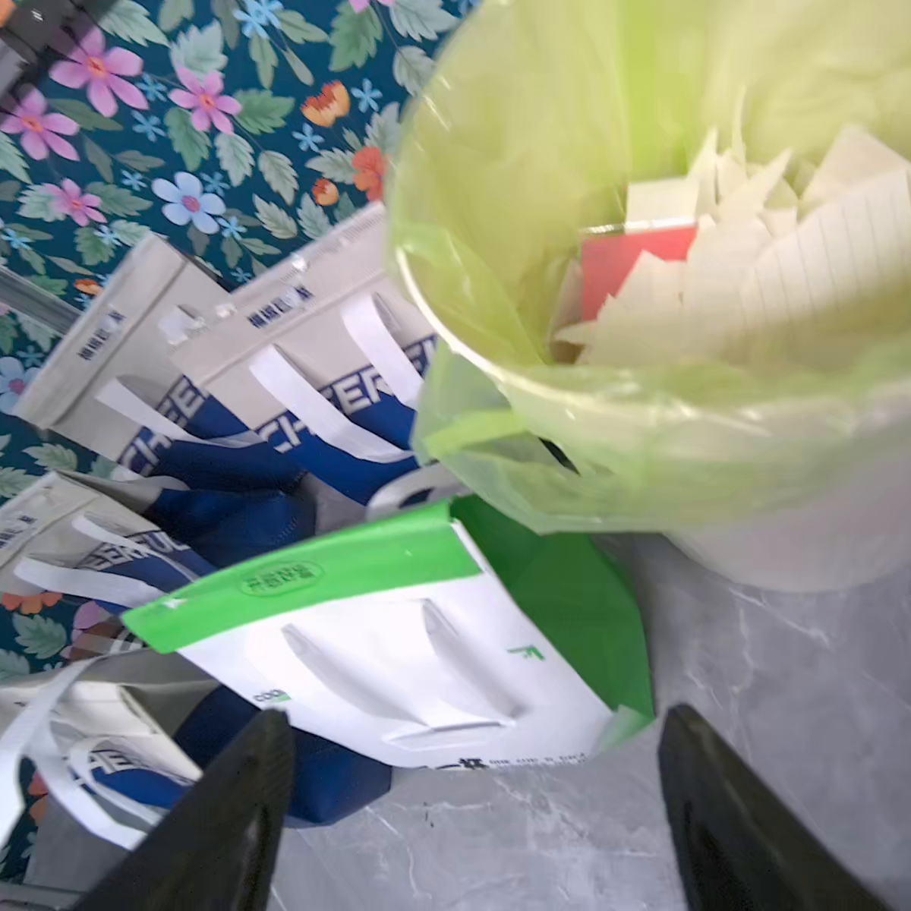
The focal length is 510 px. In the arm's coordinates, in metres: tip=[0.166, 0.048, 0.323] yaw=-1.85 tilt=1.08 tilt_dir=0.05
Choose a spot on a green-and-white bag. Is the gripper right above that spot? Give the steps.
Green-and-white bag: at (386, 655)
Going straight down, the gripper lands at: (716, 757)
Offset right in the image: about -0.109 m
Offset up in the image: about 0.036 m
Image right, in the arm's axes = (cos(yaw), sin(yaw)) = (cos(-1.85), sin(-1.85)) = (-0.276, -0.961)
Image up, in the arm's axes = (-sin(yaw), cos(yaw)) = (0.961, -0.276)
Move = offset right * image right + offset up * image up = -0.109 * (-0.276, -0.961) + 0.036 * (0.961, -0.276) = (0.065, 0.095) m
New position = tip + move = (0.166, 0.048) + (0.065, 0.095) = (0.231, 0.143) m
Distance to move = sqrt(0.065^2 + 0.095^2) = 0.115 m
Lined up (within 0.02 m)? 0.115 >= 0.02, so no
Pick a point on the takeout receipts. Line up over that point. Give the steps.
Takeout receipts: at (773, 276)
Going straight down, the gripper lands at: (716, 757)
Offset right in the image: about 0.092 m
Offset up in the image: about 0.188 m
Image right, in the arm's axes = (cos(yaw), sin(yaw)) = (cos(-1.85), sin(-1.85)) = (-0.276, -0.961)
Image up, in the arm's axes = (-sin(yaw), cos(yaw)) = (0.961, -0.276)
Move = offset right * image right + offset up * image up = 0.092 * (-0.276, -0.961) + 0.188 * (0.961, -0.276) = (0.155, -0.140) m
New position = tip + move = (0.166, 0.048) + (0.155, -0.140) = (0.321, -0.092) m
Distance to move = sqrt(0.155^2 + (-0.140)^2) = 0.209 m
Lined up to begin with (within 0.02 m)? 0.209 >= 0.02, so no
